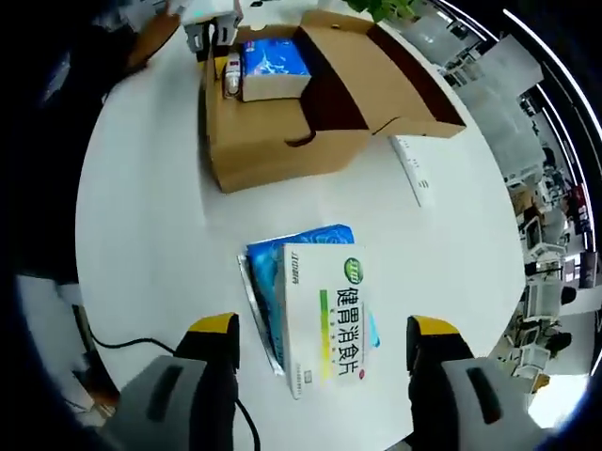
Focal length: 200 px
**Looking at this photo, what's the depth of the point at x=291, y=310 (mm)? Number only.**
120

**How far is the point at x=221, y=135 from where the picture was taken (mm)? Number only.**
228

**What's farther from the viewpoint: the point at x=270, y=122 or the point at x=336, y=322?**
point at x=270, y=122

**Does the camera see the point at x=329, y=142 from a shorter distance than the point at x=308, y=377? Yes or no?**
no

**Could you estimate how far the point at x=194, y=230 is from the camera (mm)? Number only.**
197

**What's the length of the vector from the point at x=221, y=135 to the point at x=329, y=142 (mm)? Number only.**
157

